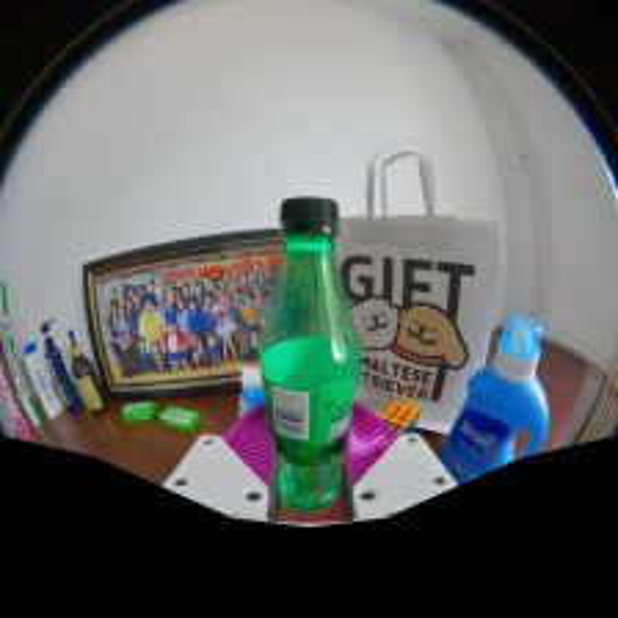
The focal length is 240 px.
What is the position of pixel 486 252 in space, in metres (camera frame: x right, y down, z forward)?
(0.227, -0.071, 0.239)

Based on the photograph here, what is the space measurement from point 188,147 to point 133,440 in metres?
0.682

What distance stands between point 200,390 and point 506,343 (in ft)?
1.866

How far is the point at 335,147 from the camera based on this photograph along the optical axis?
56.4cm

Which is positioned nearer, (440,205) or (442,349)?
(442,349)

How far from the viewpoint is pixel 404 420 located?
0.319m

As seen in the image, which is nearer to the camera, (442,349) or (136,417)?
(442,349)

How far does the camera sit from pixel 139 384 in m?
0.453

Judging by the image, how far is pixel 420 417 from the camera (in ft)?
1.147

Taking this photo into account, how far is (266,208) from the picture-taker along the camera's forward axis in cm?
55.3

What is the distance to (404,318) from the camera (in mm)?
348

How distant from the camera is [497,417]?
0.593 feet

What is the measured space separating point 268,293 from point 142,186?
44.3 centimetres

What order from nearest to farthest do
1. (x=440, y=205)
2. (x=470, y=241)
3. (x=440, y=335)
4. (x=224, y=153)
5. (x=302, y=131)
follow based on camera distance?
(x=470, y=241) → (x=440, y=335) → (x=224, y=153) → (x=302, y=131) → (x=440, y=205)

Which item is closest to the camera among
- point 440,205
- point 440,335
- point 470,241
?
point 470,241

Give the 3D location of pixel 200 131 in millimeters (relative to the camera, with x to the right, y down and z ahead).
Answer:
(-284, -460, 446)

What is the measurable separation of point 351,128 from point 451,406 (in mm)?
741

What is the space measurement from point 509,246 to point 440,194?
0.595m

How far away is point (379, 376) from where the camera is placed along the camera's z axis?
39.3cm

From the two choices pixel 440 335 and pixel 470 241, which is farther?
pixel 440 335

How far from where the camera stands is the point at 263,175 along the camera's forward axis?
1.743 ft

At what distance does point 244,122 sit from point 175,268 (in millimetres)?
421

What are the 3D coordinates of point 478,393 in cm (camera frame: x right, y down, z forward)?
(19.3, 9.7, 21.1)
